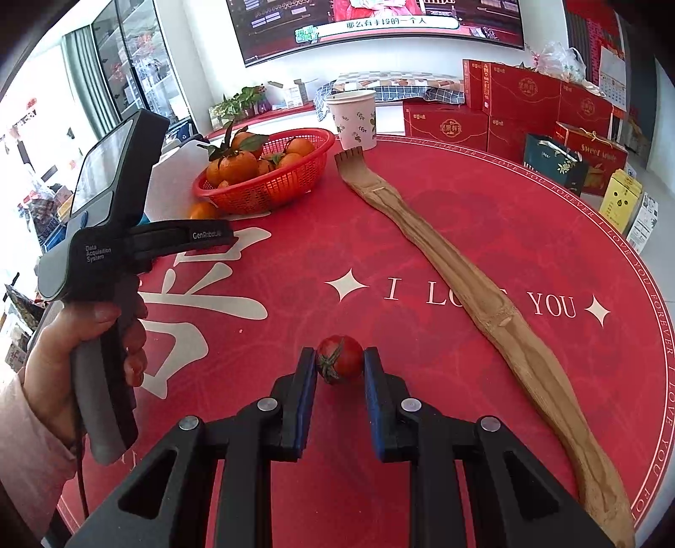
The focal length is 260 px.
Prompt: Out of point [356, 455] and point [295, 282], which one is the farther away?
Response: Point [295, 282]

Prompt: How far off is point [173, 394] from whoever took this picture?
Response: Approximately 141mm

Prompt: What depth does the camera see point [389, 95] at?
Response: Approximately 1118mm

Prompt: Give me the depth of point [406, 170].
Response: Approximately 273mm

